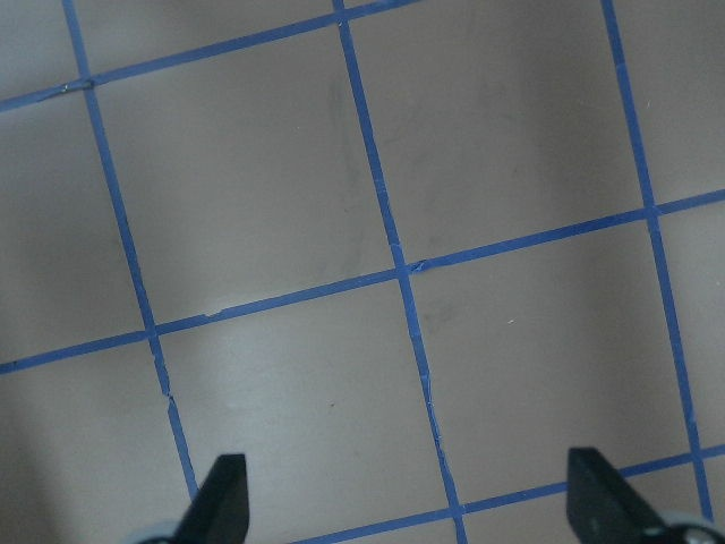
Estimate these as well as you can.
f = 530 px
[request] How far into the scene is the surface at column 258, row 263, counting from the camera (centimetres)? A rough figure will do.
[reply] 49 cm
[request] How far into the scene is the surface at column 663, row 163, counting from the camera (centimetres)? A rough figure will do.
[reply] 48 cm
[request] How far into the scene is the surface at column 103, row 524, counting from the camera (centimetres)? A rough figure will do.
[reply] 51 cm
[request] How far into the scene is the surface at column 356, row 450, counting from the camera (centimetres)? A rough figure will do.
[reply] 51 cm
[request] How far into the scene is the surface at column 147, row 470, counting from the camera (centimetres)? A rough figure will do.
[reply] 51 cm
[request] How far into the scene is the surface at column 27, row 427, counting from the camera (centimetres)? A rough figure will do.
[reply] 51 cm
